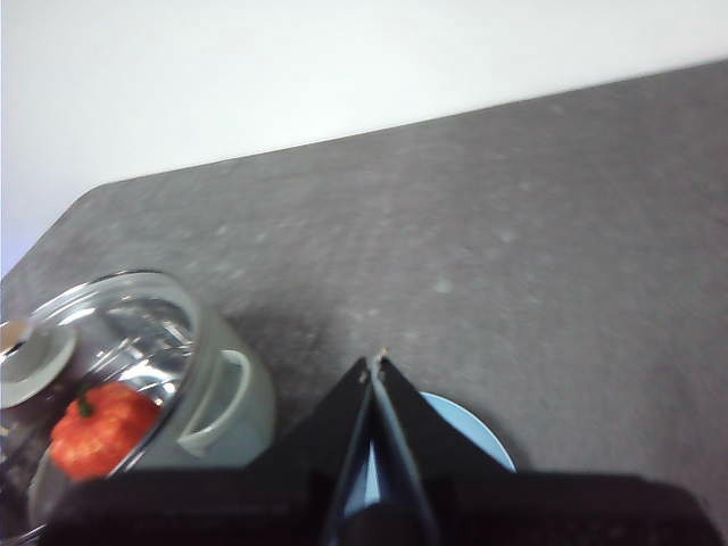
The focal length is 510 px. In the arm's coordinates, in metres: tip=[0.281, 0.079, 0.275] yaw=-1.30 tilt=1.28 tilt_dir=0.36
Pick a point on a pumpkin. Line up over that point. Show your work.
Pumpkin: pixel (102, 427)
Going straight down, the gripper lands: below the picture
Error right in the picture ≈ -0.255 m
Error up in the picture ≈ 0.136 m
Picture right, in the arm's axes = (cos(yaw), sin(yaw)) = (cos(-1.30), sin(-1.30)) = (0.267, -0.964)
Picture up, in the arm's axes = (-sin(yaw), cos(yaw)) = (0.964, 0.267)
Move = error right · picture right + error up · picture up = -0.255 · (0.267, -0.964) + 0.136 · (0.964, 0.267) = (0.063, 0.282) m
New position = tip + move = (0.281, 0.079) + (0.063, 0.282) = (0.344, 0.361) m
Length of the move = √(0.063² + 0.282²) = 0.289 m
Lined up already (within 0.02 m)? 0.289 ≥ 0.02, so no
